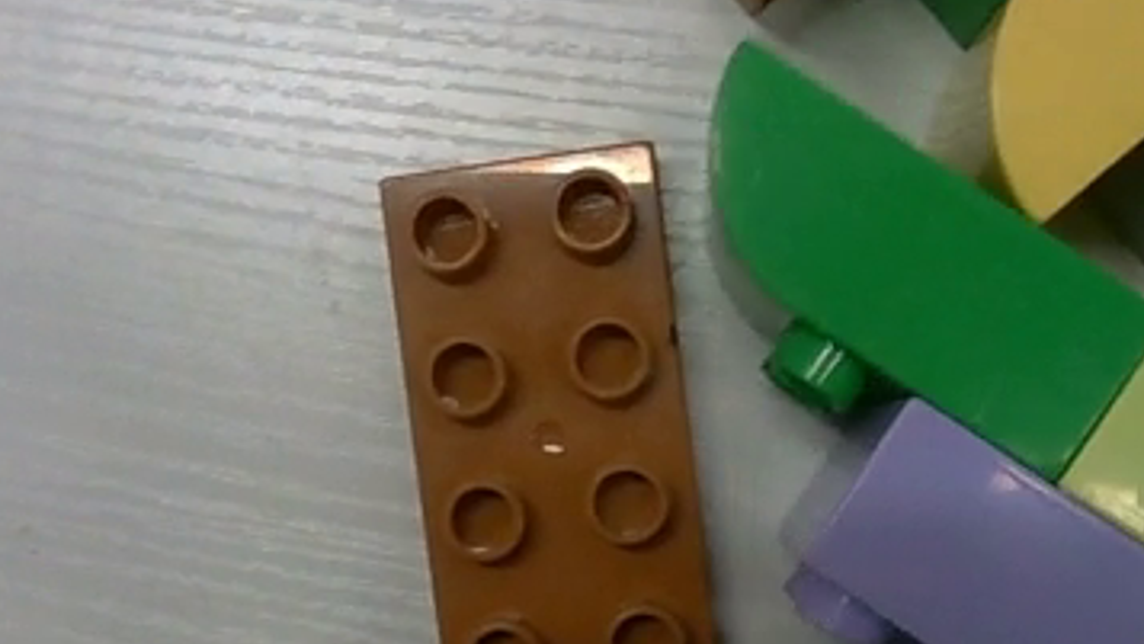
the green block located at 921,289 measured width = 2.5 cm
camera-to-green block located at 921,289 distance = 11.5 cm
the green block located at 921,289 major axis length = 4.1 cm
